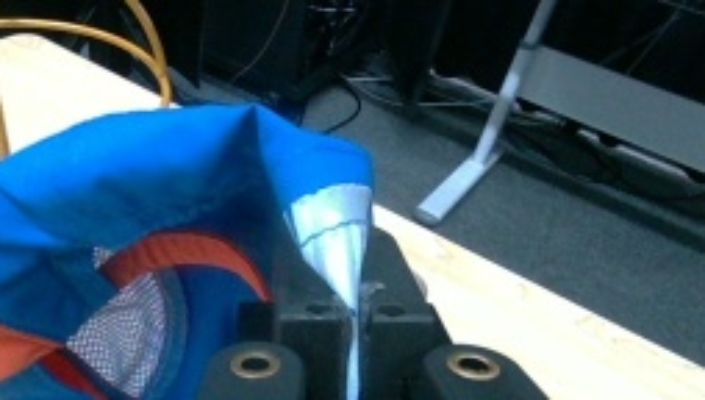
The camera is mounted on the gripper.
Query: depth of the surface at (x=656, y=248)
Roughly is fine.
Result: About 6 feet.
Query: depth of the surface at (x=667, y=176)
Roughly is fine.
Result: About 7 feet.
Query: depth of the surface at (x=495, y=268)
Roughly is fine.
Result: About 2 feet.
